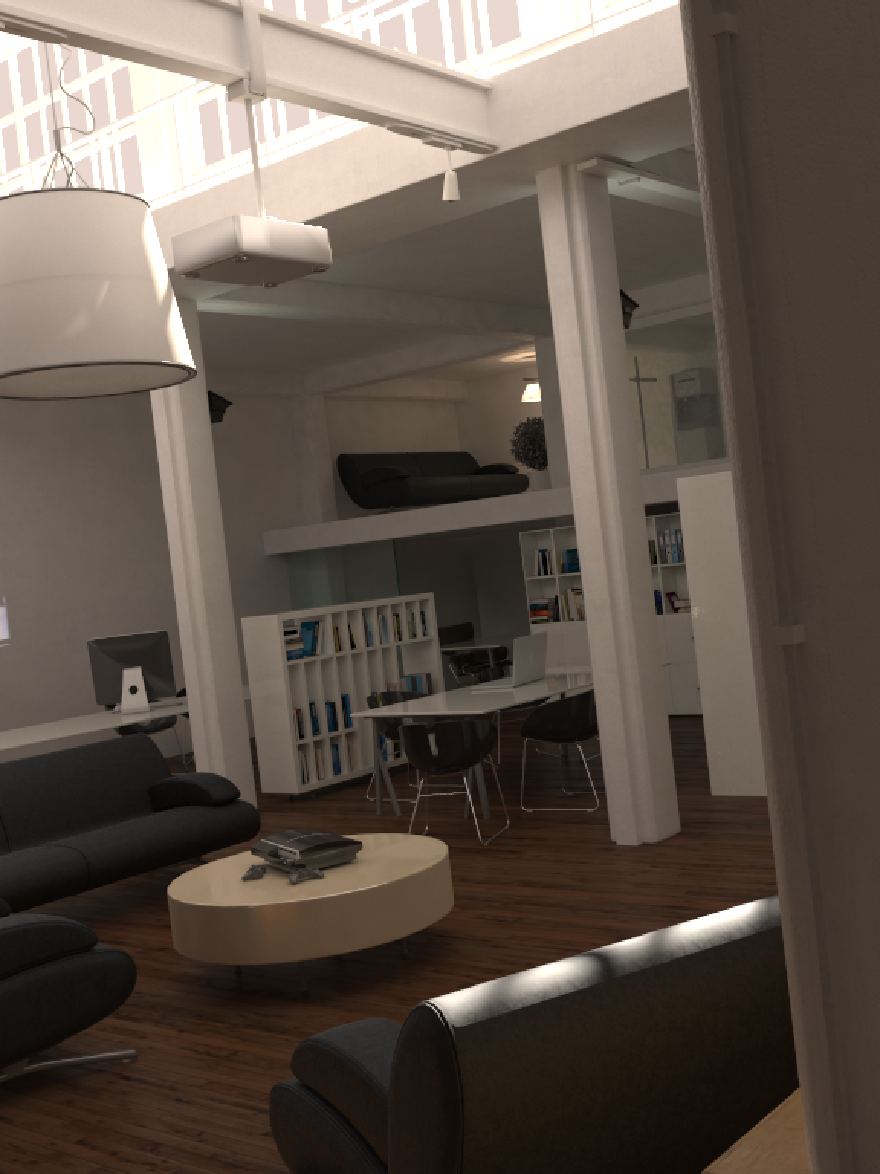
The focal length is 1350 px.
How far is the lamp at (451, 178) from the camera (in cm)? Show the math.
Endpoints: (450, 148), (450, 202)
Real span ≈ 36.2 cm
Apparent span = 202 - 148 = 54 px
Depth = focal length · real span / apparent span = 1350 · 36.2 / 54 = 905.0 cm
